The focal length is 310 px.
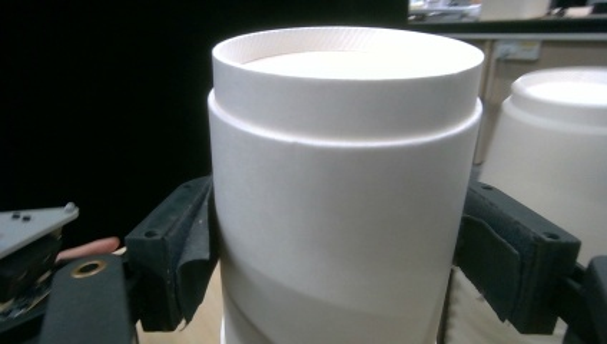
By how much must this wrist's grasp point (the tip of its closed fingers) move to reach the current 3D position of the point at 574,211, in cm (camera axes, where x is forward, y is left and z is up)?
(2.8, -11.5, -1.2)

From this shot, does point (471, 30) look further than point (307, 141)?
Yes

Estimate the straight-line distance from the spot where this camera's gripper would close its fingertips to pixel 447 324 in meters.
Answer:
0.185

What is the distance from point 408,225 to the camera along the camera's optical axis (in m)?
0.063

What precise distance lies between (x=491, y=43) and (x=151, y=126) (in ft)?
4.895

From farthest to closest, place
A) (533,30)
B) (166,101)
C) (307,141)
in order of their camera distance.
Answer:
(533,30), (166,101), (307,141)

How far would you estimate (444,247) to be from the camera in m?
0.073

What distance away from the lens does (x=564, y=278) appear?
0.064 metres

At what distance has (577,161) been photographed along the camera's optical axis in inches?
5.32

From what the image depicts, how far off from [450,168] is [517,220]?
24 millimetres

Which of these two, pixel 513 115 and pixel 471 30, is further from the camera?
pixel 471 30

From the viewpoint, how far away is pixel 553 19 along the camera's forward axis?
3.828 feet

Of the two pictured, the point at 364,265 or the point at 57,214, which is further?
the point at 57,214

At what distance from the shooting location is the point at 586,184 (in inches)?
5.33

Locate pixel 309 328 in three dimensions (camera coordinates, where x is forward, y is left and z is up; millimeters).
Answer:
(71, -2, -36)

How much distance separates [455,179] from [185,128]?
74.9 centimetres

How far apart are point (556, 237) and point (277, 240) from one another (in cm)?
5.8

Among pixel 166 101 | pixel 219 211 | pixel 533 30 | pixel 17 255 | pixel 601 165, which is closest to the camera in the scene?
pixel 219 211

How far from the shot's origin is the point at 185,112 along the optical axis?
0.728m

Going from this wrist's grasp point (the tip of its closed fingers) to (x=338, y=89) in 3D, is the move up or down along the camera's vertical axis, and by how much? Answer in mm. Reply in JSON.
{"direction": "up", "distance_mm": 20}

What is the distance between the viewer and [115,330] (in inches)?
1.90

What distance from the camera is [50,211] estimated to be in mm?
212

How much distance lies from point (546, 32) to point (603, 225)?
144.2cm

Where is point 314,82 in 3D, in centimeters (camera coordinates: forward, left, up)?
(5.1, -0.2, 1.5)

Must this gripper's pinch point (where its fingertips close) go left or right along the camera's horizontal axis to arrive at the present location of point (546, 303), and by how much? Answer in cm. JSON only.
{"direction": "right", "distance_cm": 4.4}

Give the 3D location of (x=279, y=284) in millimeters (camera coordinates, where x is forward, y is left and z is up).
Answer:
(69, 5, -25)

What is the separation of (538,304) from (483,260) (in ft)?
0.047
